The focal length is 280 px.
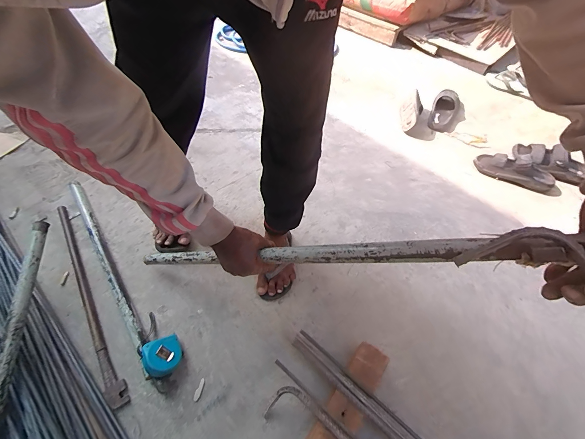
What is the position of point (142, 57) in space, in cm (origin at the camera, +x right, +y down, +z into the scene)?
(-26.3, -28.4, 49.3)

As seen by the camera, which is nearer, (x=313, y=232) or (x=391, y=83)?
(x=313, y=232)

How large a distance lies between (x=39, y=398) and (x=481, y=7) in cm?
261.9

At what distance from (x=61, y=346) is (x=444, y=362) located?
909 mm

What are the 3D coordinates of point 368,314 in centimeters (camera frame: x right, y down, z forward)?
(20.2, 25.4, 74.9)

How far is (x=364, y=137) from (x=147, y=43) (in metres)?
0.981

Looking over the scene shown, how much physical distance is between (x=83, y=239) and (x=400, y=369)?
0.985 meters

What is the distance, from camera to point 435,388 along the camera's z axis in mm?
639

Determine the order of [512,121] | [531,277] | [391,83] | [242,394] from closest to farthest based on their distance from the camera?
[242,394], [531,277], [512,121], [391,83]

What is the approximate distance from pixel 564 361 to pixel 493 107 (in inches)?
45.93

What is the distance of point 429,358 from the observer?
26.68 inches

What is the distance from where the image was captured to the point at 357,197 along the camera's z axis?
3.305 feet

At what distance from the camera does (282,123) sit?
56.5cm

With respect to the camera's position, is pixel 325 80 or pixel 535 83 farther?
pixel 325 80

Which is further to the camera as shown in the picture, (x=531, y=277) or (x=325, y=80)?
(x=531, y=277)

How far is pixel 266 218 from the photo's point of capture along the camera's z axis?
775 millimetres

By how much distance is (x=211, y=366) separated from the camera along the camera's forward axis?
65.1 centimetres

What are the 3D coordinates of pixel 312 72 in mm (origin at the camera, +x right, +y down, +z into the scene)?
(36, -265, 507)

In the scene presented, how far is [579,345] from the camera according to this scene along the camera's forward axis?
2.369 ft

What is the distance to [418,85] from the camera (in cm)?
153.8

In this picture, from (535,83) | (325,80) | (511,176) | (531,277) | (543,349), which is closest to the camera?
(535,83)

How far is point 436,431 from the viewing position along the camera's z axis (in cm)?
58.4

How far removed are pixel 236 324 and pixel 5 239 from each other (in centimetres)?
73.4
